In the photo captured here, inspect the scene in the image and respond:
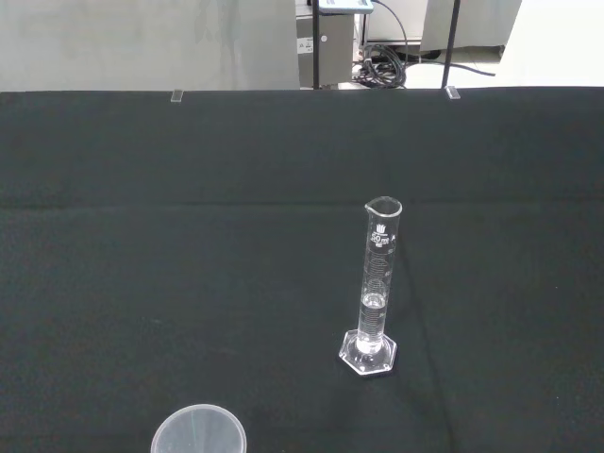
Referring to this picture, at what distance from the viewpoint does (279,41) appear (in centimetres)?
195.3

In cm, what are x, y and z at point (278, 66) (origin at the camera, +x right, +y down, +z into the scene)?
(-8.9, -56.1, 201.0)

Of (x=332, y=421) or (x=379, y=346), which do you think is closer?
(x=332, y=421)

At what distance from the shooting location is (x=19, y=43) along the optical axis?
1.748 metres

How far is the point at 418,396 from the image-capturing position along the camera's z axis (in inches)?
22.49

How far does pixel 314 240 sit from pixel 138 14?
132.6 cm

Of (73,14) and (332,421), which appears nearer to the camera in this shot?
(332,421)

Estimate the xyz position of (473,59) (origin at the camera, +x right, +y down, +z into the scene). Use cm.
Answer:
(78.2, -77.9, 269.2)

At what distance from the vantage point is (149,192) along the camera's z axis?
82.1 centimetres

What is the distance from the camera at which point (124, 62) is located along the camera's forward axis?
72.75 inches

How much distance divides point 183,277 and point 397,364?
0.272 metres

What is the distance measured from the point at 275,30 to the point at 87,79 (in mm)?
626

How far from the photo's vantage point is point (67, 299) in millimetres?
665

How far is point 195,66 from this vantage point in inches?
75.37

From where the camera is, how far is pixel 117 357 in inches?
23.76

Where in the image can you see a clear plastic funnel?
(199, 430)

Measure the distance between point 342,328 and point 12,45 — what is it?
158.5cm

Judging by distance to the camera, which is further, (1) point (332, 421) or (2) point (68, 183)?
(2) point (68, 183)
